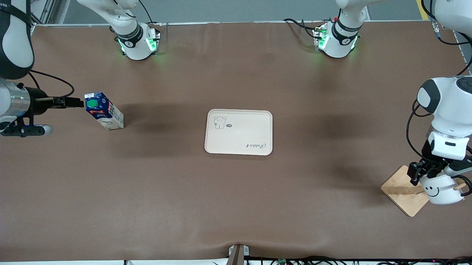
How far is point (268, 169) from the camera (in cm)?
106.8
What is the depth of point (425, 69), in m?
1.24
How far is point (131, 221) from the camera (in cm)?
100.0
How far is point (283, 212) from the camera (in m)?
1.00
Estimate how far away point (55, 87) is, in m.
1.24
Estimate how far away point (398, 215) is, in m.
0.99
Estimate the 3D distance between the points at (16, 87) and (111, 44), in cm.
85.6
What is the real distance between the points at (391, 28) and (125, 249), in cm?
169.5
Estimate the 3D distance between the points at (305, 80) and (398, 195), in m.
0.65
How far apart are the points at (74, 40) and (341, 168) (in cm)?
154.2
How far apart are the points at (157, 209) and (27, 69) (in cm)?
69.8
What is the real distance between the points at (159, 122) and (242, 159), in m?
0.44
